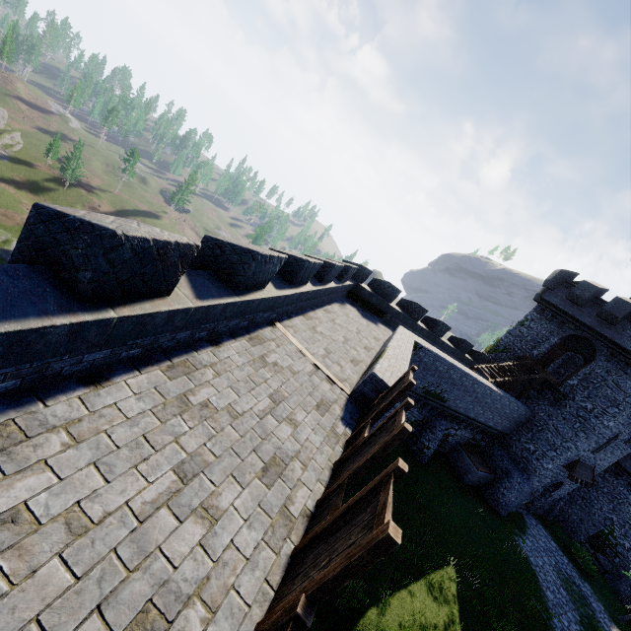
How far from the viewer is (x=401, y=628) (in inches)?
454

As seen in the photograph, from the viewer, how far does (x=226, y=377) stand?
19.3 feet

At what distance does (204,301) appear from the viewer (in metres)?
5.35

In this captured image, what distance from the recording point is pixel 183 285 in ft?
17.4

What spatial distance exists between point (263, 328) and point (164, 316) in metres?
3.95

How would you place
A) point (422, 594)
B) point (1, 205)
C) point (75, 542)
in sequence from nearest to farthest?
point (75, 542), point (422, 594), point (1, 205)

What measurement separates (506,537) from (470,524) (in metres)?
3.72

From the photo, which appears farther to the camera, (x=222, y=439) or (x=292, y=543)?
(x=222, y=439)

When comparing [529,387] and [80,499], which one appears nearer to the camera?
[80,499]

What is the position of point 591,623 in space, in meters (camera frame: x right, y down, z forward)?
(16.92, 18.92, 19.38)

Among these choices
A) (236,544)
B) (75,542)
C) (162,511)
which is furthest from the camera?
(236,544)

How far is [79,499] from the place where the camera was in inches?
121

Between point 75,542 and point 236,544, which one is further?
point 236,544

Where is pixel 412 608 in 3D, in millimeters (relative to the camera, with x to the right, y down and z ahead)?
(3807, 11498, 12367)

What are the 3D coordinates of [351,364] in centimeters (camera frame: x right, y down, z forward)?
(120, 163, 1052)

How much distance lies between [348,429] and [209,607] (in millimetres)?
4522

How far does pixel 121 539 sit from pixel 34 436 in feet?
4.58

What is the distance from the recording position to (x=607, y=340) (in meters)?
22.9

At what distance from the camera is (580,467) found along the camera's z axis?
2419 cm

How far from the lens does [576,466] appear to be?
2341 cm

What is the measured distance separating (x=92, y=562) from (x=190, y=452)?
1.54m

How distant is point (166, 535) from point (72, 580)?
0.83 m

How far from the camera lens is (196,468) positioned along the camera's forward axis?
4.12 m
